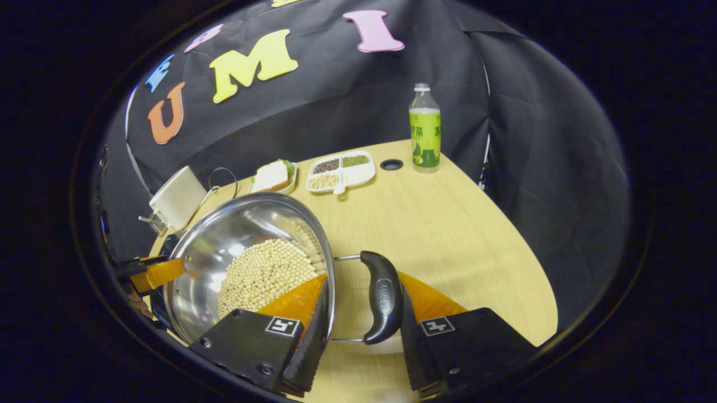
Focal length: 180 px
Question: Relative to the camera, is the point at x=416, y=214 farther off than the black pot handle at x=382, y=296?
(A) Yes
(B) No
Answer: (A)

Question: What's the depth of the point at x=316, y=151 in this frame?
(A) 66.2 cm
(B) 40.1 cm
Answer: (A)

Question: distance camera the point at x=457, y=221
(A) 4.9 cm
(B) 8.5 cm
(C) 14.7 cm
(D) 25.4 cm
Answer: (D)

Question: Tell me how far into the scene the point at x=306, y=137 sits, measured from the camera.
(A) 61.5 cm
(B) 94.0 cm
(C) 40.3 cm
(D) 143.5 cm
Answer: (A)

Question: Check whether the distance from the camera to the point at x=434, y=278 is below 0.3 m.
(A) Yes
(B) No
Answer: (A)

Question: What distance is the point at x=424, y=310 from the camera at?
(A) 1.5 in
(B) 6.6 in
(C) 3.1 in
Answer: (C)

